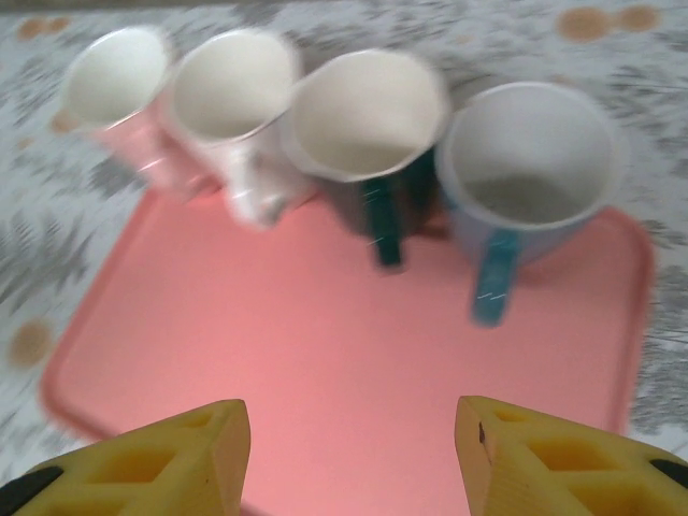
If only the left half of the picture were blacked out, would the blue mug @ (532, 172) be mostly blacked out too?
no
Which side of the blue mug @ (532, 172) is its near side to the gripper, left or right, as the camera sees it?
left
